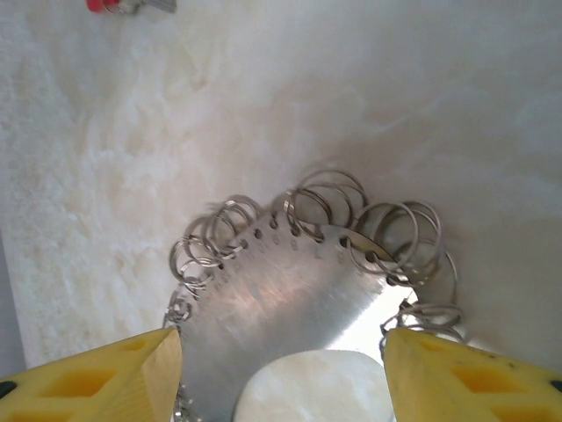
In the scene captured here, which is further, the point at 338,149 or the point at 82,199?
the point at 82,199

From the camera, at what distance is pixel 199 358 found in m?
0.188

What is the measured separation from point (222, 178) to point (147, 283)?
0.104 m

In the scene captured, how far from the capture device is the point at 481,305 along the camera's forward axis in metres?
0.094

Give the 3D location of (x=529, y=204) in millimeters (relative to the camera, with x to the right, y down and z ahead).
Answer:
(61, -3, 84)

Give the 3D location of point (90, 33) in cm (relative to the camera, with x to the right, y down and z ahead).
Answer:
(-12.2, -11.6, 22.0)

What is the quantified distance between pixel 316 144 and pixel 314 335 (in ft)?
0.238

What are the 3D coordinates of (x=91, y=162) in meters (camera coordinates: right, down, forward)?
(-0.137, -0.038, 0.247)

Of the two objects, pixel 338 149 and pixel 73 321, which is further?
pixel 73 321

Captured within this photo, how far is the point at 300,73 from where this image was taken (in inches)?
4.79

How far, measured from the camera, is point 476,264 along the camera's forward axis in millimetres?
94

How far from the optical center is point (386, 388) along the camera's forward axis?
11.7 cm

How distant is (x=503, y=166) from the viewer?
87 millimetres

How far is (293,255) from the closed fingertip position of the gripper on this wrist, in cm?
4.0

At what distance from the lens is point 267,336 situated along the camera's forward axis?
151 mm

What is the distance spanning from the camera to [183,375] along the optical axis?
20.3 centimetres

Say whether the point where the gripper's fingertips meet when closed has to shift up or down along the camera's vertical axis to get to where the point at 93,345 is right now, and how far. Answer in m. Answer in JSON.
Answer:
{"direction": "down", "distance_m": 0.079}

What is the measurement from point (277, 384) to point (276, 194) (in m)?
0.085

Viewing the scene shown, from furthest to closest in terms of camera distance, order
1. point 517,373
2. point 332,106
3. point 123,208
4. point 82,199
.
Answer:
point 82,199 > point 123,208 > point 332,106 > point 517,373

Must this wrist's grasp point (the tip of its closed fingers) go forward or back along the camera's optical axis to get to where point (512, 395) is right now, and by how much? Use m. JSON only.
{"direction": "back", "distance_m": 0.034}

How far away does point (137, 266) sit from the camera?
0.224 metres

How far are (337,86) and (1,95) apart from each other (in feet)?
1.402

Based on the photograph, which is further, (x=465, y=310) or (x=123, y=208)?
(x=123, y=208)

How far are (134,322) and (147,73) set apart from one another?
16.3cm

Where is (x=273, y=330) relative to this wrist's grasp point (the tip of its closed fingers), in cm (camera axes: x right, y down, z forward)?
(-0.4, 1.4, 5.5)

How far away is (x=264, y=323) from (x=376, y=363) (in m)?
0.052

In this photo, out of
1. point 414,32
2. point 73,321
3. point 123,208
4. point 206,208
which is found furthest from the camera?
point 73,321
